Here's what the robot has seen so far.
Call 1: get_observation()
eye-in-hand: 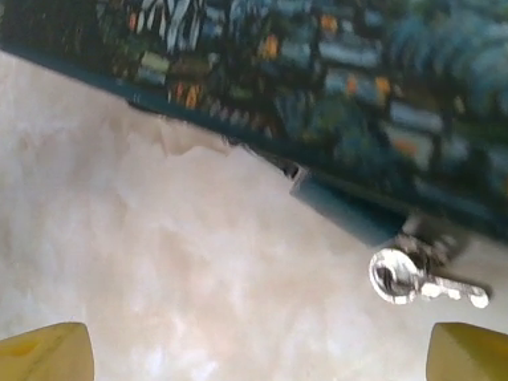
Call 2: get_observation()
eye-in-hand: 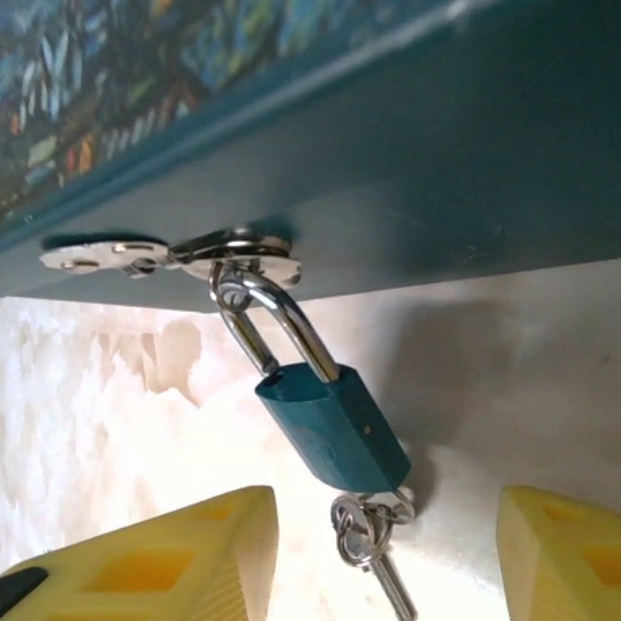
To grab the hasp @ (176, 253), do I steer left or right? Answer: left
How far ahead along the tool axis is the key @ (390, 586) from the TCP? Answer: 8 millimeters
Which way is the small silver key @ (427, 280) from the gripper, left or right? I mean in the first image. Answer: right
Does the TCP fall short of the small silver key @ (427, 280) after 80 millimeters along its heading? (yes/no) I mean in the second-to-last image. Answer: no
